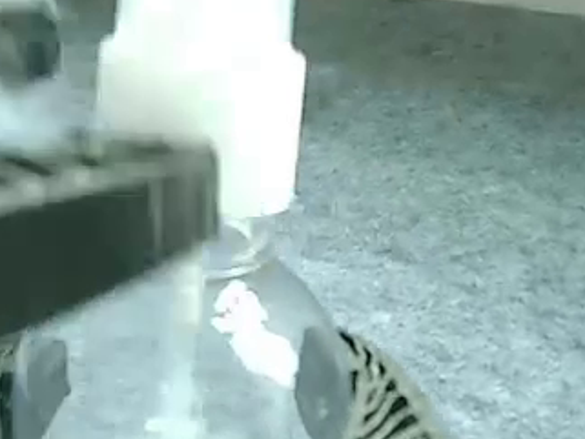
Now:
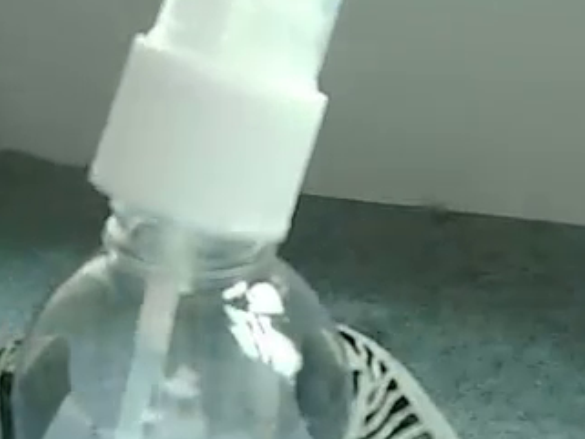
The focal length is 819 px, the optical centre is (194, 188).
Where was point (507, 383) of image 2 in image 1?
[447, 138]
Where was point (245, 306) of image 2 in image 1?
moved
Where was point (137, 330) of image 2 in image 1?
moved
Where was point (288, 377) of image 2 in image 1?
moved
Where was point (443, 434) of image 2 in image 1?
on the gripper
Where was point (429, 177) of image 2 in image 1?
out of view
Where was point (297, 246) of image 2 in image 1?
hidden
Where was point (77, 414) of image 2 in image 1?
moved
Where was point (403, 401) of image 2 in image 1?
on the gripper
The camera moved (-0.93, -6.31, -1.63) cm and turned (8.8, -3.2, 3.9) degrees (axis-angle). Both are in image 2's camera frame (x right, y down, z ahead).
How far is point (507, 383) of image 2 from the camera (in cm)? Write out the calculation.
Match in image 1: (447, 138)
Lens distortion: small
Corrected for the turn = (447, 138) rotated by (-8.8, 3.2, -3.9) degrees = (499, 245)
Disparity in y = 245 - 383 = -138 px
Pixels from centre = 245 - 188 = 57 px
Depth = (focal length * move down - pixels from centre * move ahead) / disparity = (819 * (-6.31) - 57 * (-1.63)) / (-138) = (-5167.89 - (-92.91)) / (-138) = -5074.98 / (-138) = 36.8 cm
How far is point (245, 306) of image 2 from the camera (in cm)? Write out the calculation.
Match in image 1: it moved, so can't triangulate
Estimated depth ≈ 10.0 cm
